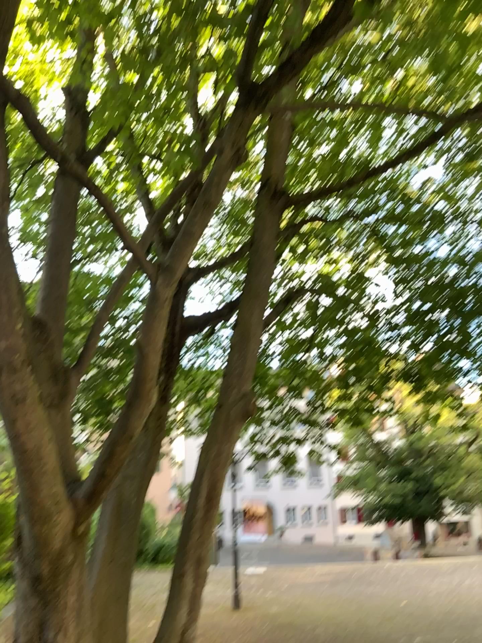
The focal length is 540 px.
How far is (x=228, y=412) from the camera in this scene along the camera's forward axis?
3781 mm

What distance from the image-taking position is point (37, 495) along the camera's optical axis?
2.97 metres

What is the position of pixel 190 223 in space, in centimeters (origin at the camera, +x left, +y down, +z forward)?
(25, -47, 278)

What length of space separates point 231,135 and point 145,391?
4.61 feet

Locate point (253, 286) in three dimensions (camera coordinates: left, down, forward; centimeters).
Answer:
(-10, -21, 398)

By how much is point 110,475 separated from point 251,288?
1.65 metres

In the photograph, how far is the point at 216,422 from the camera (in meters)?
3.78

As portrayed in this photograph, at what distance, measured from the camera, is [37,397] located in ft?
8.87

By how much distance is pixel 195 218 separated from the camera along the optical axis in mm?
2773

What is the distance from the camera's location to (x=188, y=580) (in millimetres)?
3609

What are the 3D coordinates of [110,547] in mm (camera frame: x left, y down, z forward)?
(839, 1509, 3480)

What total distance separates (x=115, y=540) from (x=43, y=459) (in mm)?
1008

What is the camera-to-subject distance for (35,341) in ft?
8.91

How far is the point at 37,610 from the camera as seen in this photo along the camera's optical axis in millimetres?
3258

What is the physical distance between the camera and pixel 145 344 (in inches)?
112
